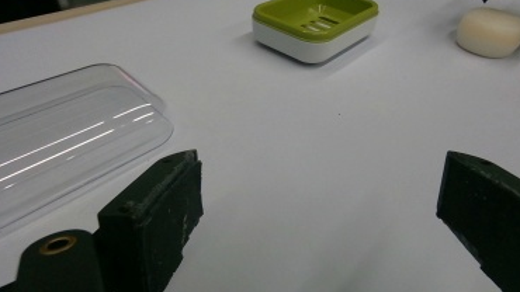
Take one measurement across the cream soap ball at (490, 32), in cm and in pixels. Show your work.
Actual span ~ 5.1 cm
Opposite edges: (483, 56), (498, 10)
Apparent span = sqrt((498 - 483)**2 + (56 - 10)**2) = 48 px
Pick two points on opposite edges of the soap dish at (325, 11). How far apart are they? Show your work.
Actual span ~ 13.6 cm
Opposite edges: (262, 42), (376, 4)
Apparent span = sqrt((376 - 262)**2 + (42 - 4)**2) = 120 px
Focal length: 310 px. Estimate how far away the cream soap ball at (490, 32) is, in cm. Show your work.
Distance = focal length * actual span / apparent span = 310 * 5.1 / 48 = 32.9 cm
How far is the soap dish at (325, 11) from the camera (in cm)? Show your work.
Distance = focal length * actual span / apparent span = 310 * 13.6 / 120 = 35.1 cm
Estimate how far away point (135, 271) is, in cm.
6.6
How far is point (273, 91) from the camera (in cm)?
27.3
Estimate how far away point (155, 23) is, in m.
0.36
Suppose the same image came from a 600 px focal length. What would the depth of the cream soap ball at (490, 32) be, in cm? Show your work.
Distance = focal length * actual span / apparent span = 600 * 5.1 / 48 = 63.8 cm
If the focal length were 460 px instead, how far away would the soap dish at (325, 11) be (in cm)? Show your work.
Distance = focal length * actual span / apparent span = 460 * 13.6 / 120 = 52.1 cm
